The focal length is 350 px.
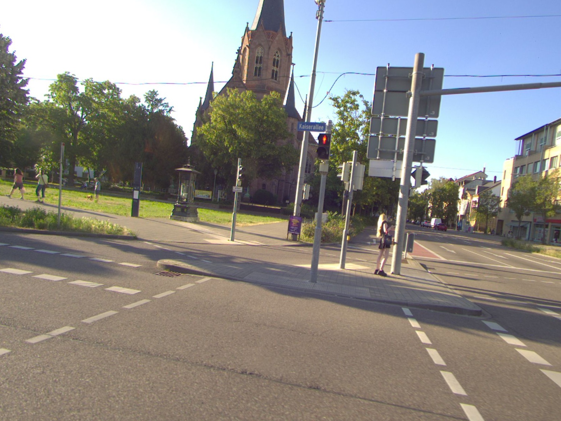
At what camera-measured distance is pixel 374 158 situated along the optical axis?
10872 millimetres

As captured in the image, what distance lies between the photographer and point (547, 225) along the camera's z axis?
59108 mm

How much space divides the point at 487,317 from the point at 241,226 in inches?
675

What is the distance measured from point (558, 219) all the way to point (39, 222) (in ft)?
215

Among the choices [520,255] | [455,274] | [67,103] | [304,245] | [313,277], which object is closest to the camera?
[313,277]

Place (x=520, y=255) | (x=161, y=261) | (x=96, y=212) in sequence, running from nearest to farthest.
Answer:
(x=161, y=261) → (x=96, y=212) → (x=520, y=255)

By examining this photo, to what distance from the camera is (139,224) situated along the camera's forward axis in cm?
1616

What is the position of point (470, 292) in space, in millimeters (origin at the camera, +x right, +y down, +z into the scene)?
(4998, 2087, 8912)

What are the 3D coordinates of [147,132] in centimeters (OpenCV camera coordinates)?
(-1872, -1054, 4984)

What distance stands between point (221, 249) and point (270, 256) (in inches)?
77.6

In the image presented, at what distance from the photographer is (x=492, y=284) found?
10573mm

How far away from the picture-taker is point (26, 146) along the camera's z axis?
50.9 meters

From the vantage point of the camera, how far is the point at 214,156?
4420 centimetres

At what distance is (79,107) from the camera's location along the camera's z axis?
51.7 meters

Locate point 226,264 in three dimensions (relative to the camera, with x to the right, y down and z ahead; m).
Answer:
(-1.40, 1.35, 9.04)

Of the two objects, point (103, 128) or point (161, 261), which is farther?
point (103, 128)

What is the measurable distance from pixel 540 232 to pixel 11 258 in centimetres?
7127

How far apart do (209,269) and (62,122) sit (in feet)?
180

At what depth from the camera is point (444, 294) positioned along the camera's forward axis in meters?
7.84

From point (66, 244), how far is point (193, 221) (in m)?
10.6

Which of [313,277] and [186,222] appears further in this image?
[186,222]

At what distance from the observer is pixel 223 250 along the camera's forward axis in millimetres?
12303

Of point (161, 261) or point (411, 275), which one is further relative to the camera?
point (411, 275)
